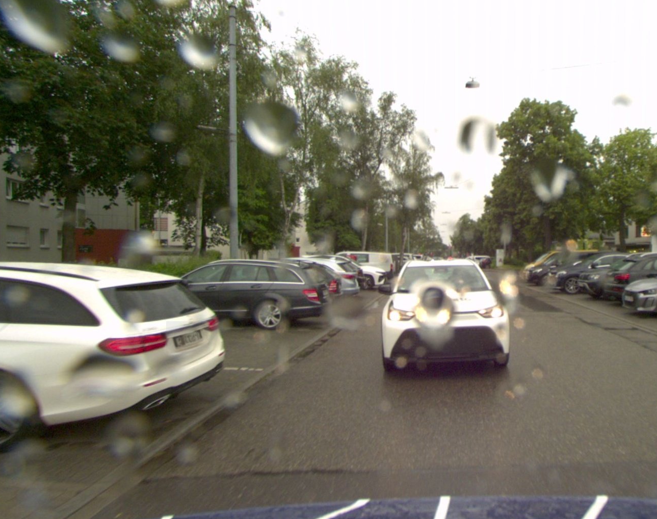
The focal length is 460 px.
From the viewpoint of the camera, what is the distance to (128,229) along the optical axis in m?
38.2

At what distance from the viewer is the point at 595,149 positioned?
2881 cm

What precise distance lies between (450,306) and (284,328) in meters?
5.08

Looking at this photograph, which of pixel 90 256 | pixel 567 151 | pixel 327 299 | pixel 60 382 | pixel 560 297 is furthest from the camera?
pixel 90 256

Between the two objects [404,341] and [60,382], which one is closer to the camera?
[60,382]

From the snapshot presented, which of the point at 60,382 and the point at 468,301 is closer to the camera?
the point at 60,382

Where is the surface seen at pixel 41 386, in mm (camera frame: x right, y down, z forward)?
(-2093, 983, 4266)

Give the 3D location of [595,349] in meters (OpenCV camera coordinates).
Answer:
(4.83, 1.64, 7.44)

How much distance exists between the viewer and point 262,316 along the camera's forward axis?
1040 cm

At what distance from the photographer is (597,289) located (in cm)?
1431

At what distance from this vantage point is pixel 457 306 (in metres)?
5.88

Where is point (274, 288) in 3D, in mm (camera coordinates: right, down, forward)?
(-946, 617, 10402)

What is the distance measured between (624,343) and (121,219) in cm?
3893

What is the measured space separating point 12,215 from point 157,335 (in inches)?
1231

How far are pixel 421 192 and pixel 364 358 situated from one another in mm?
42887

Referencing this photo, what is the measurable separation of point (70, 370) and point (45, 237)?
3456 centimetres

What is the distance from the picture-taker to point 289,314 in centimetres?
1024

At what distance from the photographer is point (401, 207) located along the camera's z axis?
39689 millimetres

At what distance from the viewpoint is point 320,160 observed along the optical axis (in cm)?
3334

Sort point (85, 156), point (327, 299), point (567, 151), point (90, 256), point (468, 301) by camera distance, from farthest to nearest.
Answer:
point (90, 256), point (567, 151), point (85, 156), point (327, 299), point (468, 301)

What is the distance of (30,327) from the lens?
14.7 ft

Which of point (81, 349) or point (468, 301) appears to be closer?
point (81, 349)

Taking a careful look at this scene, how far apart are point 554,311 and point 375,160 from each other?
2692cm
